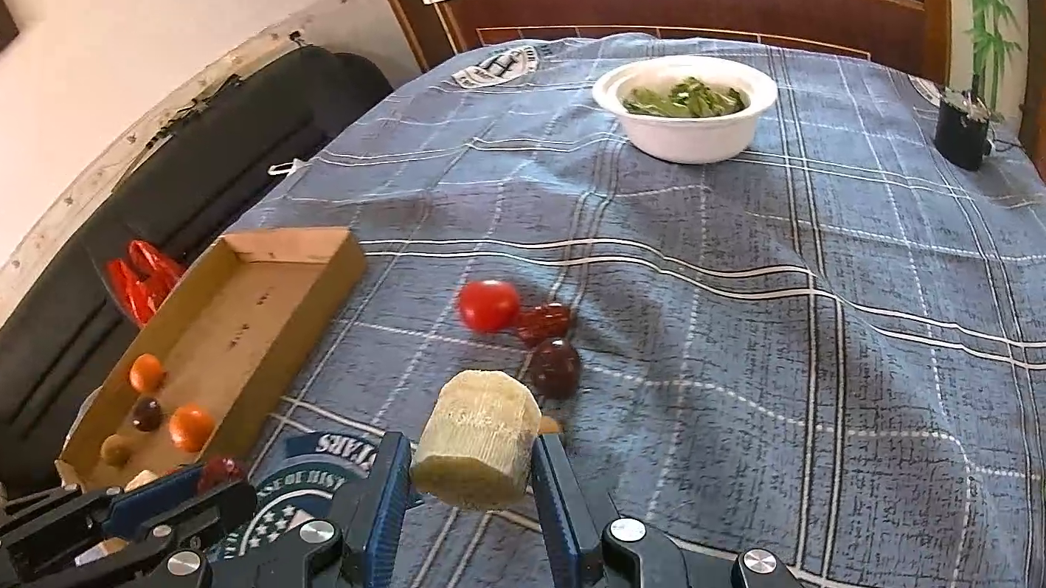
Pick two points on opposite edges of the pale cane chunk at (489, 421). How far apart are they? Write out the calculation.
Real span ≈ 4.0 cm
Edges: (455, 505), (509, 375)
Apparent span = √((509 - 455)² + (505 - 375)²) = 141 px
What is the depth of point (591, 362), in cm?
22.7
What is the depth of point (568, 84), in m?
0.478
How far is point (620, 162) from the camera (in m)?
0.320
